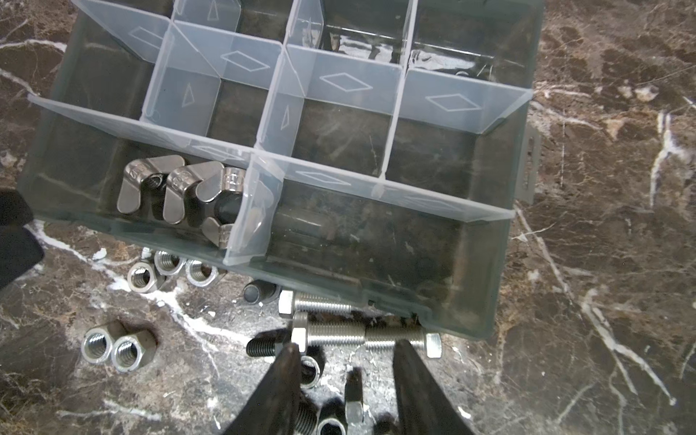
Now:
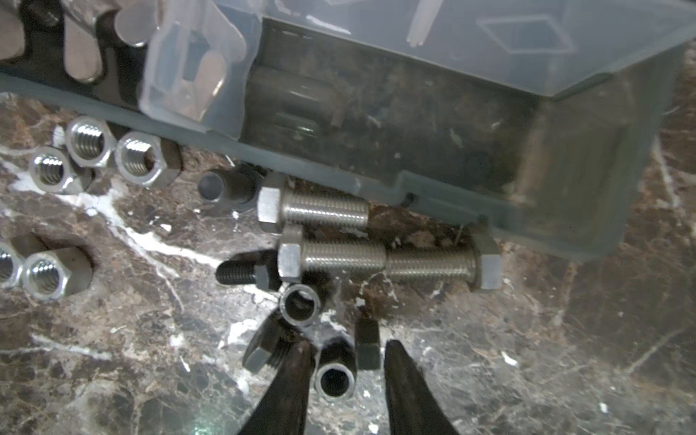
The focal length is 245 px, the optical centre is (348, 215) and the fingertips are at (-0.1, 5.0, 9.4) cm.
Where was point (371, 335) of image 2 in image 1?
[356, 394]
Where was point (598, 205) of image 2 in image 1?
[484, 303]
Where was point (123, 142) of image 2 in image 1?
[191, 260]
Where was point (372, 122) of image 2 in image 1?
[354, 238]
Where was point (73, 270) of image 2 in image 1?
[146, 348]
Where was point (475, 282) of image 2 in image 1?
[426, 353]
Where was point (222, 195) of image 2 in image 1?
[258, 299]
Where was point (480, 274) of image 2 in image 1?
[427, 348]
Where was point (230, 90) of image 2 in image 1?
[264, 225]
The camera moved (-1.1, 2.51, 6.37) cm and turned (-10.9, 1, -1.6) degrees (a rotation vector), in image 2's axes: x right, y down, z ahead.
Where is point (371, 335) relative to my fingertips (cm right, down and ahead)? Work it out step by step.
Same point in image 1: (356, 394)
Lens distortion: small
Without the rotation = (356, 394) rotated by (10.9, -1, 1.6) degrees = (347, 331)
Disparity in x = 347 - 371 = -24 px
Pixels from centre = 347 - 348 = -1 px
Depth = (focal length * move right - pixels from centre * move ahead) / disparity = (245 * (-1.1) - (-1) * 6.37) / (-24) = (-269.5 - (-6.37)) / (-24) = -263.13 / (-24) = 11.0 cm
Right of the camera ≈ 1.0 cm
Down from the camera ≈ 5.0 cm
From the fingertips = (right, down, depth) - fingertips = (1.0, 5.0, 11.0) - (-0.1, 5.0, 9.4) = (1.1, 0.0, 1.6) cm
Would the fingertips close on that exact spot? maybe
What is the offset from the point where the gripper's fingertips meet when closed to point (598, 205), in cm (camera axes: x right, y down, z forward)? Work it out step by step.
Same point in image 1: (484, 303)
Lens distortion: small
Without the rotation = (484, 303) rotated by (10.9, -1, 1.6) degrees = (470, 256)
Disparity in x = 470 - 598 = -128 px
Pixels from centre = 470 - 348 = 122 px
Depth = (focal length * move right - pixels from centre * move ahead) / disparity = (245 * (-1.1) - 122 * 6.37) / (-128) = (-269.5 - 777.14) / (-128) = -1046.64 / (-128) = 8.2 cm
Right of the camera = (x - centre x) * depth / focal length = (598 - 348) * 8.2 / 245 = 8.4 cm
Down from the camera = (y - centre y) * depth / focal length = (205 - 215) * 8.2 / 245 = -0.3 cm
From the fingertips = (right, down, depth) - fingertips = (8.4, -0.3, 8.2) - (-0.1, 5.0, 9.4) = (8.5, -5.3, -1.2) cm
Would the fingertips close on that exact spot? no
